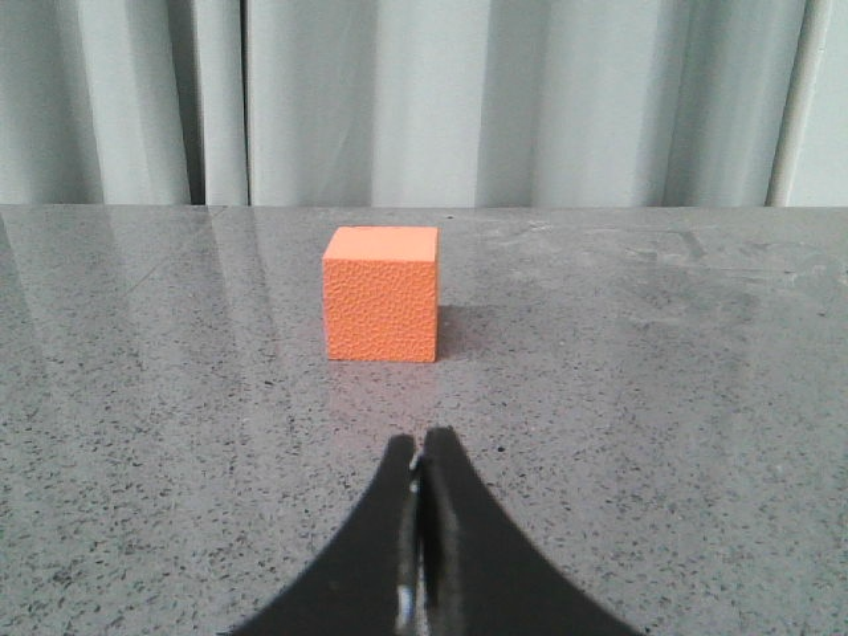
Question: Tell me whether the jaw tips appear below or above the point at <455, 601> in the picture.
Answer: above

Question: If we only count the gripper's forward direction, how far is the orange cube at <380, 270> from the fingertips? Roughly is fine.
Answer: about 22 centimetres

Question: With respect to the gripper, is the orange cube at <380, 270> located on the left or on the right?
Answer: left

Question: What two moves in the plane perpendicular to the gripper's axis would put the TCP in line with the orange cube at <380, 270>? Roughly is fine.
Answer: left 2 centimetres; down 3 centimetres

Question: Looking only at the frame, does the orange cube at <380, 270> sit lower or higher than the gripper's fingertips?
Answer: higher

